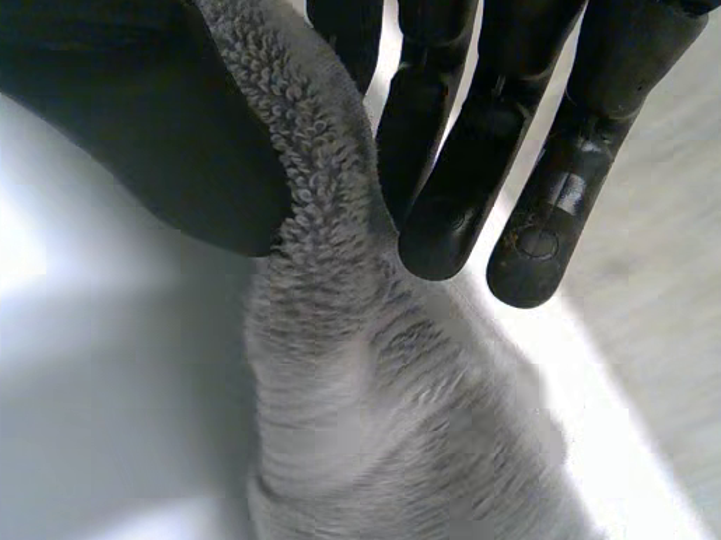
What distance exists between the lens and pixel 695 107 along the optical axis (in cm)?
55.6

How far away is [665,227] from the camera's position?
57.5cm

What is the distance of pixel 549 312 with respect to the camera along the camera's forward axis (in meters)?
0.59

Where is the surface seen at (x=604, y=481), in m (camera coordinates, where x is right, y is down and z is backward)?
(0.209, 0.182, -0.466)

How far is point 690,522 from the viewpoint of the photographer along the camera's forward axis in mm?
555

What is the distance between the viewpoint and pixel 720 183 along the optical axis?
0.55 m

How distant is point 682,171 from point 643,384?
22.6 cm

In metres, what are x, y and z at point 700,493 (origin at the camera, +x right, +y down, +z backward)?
(0.354, 0.232, -0.563)

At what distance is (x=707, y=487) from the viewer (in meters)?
0.56

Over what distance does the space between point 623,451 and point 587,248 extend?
0.720 feet

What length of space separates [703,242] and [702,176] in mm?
66

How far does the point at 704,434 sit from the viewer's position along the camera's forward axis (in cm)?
56.0

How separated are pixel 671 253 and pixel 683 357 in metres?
0.11

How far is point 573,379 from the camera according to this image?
1.762ft

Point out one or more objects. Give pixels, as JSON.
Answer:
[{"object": "towel", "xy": [374, 451]}]
